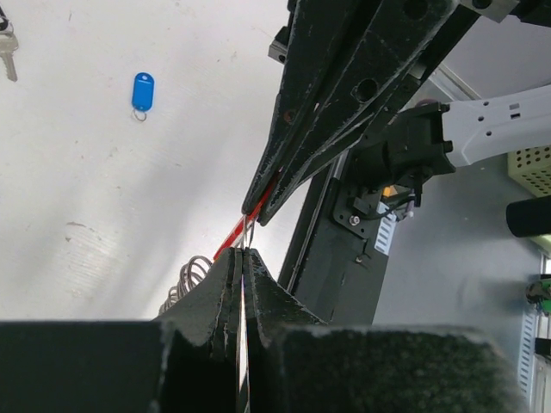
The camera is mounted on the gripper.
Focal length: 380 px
Out of point <487, 147> and point <547, 177>, the one further from the camera is point <547, 177>.
Seen from the camera, point <549, 79> lies at a depth of seventy-one centimetres.
Point <11, 214> appears at a camera distance of thirty-three centimetres.
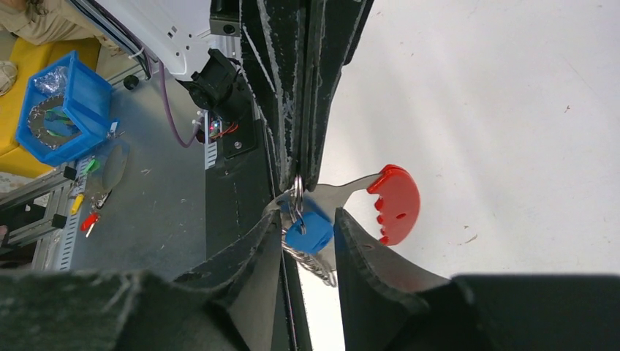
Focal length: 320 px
Out of point <498, 14> and point <534, 207>, the one further from the camera is point <498, 14>.
Seen from the camera, point <361, 272> lies at a depth of eight centimetres.
Point <551, 134> appears at a camera distance of forty centimetres.
